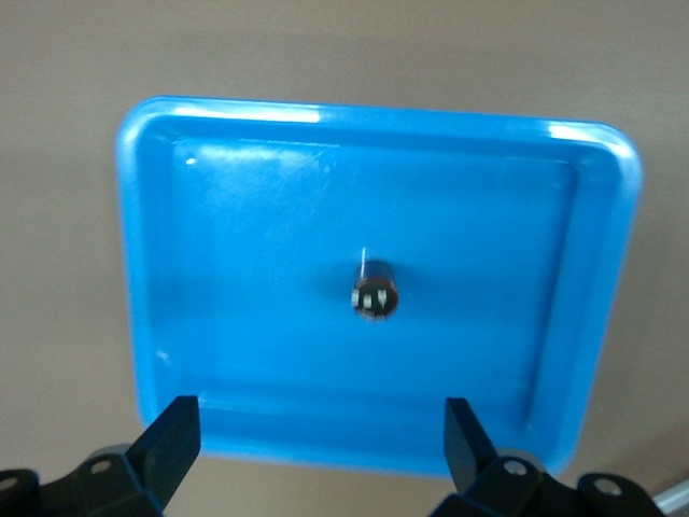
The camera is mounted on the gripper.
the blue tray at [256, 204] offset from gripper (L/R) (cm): 5.5 left
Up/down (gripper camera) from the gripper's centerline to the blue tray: up
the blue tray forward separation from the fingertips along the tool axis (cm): 14.3
